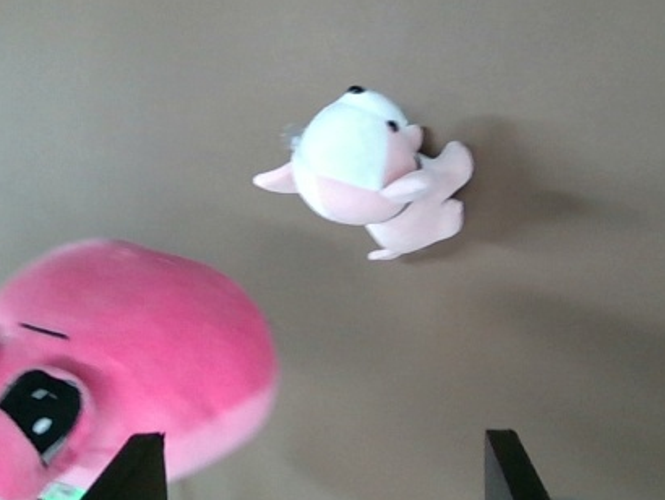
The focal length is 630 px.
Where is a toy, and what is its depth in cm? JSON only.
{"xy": [359, 169], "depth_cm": 49.2}
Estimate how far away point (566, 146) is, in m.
0.550
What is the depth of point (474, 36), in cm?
58.8
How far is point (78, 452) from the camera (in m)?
0.259
